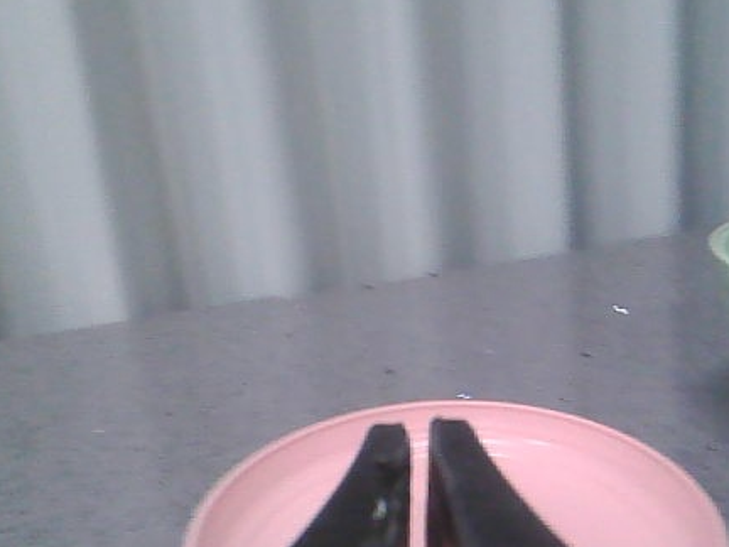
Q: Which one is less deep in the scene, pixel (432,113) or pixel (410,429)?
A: pixel (410,429)
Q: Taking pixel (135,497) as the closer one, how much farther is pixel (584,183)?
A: 15.3 in
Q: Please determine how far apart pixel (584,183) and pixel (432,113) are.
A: 7.1 in
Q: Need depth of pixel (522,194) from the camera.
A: 30.3 in
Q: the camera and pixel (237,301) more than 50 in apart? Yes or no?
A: no
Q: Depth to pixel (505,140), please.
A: 29.6 in
